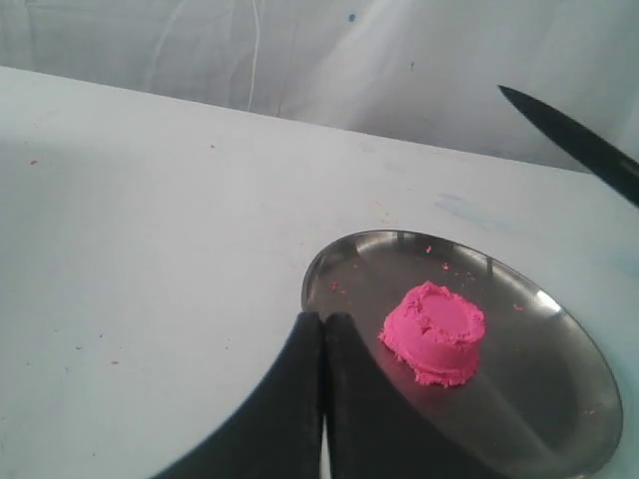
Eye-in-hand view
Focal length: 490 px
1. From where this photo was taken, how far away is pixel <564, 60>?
Approx. 81.5 centimetres.
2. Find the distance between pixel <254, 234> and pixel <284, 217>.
Approx. 5.0 centimetres.
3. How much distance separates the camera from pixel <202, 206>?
Approx. 47.7 centimetres.
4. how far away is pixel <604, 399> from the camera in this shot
Approx. 37.7 centimetres.
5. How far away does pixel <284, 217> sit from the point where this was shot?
Approx. 49.8 centimetres.
